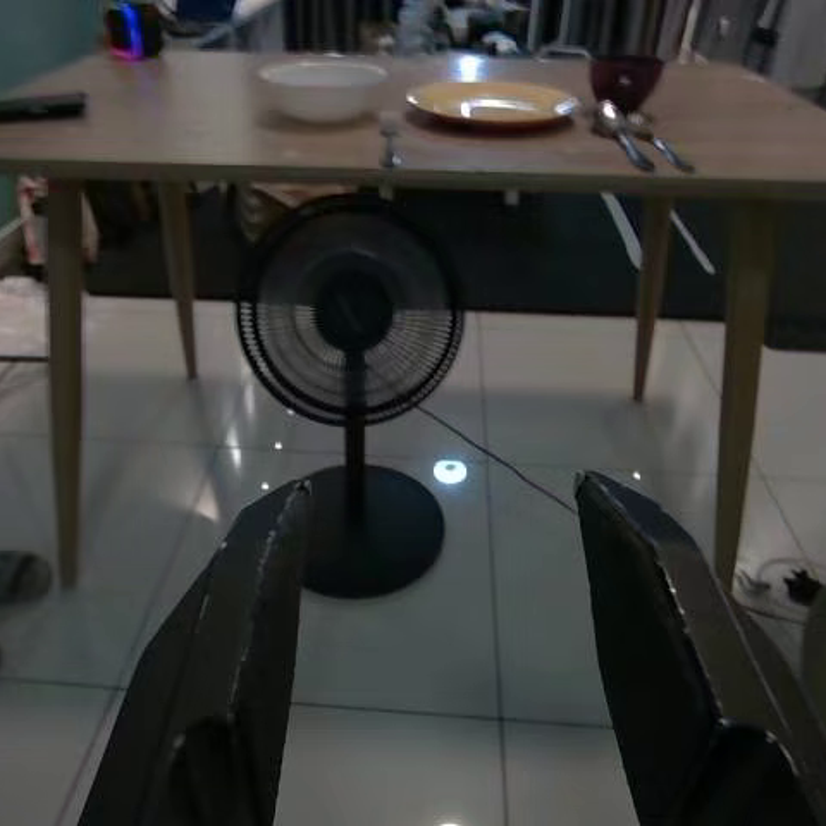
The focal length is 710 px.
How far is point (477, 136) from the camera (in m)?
0.778
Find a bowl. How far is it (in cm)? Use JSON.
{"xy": [331, 90], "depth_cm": 78.1}
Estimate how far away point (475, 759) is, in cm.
90.5
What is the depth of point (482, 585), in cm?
113.2
